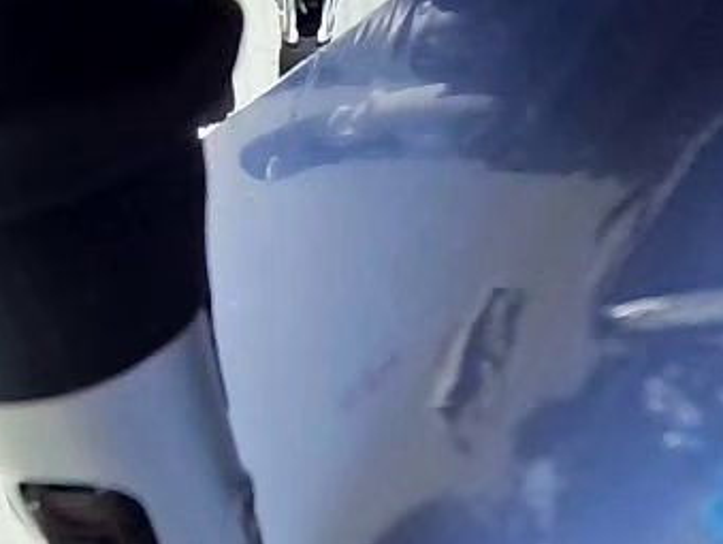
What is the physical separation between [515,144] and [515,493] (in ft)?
0.188

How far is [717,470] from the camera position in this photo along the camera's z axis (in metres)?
0.100

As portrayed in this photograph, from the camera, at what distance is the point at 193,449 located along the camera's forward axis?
6.7cm

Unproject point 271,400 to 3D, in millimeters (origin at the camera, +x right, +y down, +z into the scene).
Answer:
(-17, 25, 124)

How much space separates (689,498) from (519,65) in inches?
2.88

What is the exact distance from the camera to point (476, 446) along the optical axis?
110 millimetres

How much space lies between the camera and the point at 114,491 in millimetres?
63

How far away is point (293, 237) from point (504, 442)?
55 mm

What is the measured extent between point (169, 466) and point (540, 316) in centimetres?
6.7

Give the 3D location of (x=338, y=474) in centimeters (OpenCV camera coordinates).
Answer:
(-0.4, 3.5, 11.5)

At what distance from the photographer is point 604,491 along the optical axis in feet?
0.332

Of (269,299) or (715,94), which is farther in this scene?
(269,299)

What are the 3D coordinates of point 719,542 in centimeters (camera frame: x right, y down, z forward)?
(3.8, 2.9, 8.0)

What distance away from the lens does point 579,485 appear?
10.2cm

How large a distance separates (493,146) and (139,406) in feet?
0.271

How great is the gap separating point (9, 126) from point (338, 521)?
3.51 inches

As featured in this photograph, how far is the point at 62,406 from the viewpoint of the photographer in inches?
2.26

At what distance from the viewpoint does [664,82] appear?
110 millimetres

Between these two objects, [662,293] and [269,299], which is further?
[269,299]

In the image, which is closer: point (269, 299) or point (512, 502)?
point (512, 502)

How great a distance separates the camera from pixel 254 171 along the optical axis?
138 millimetres
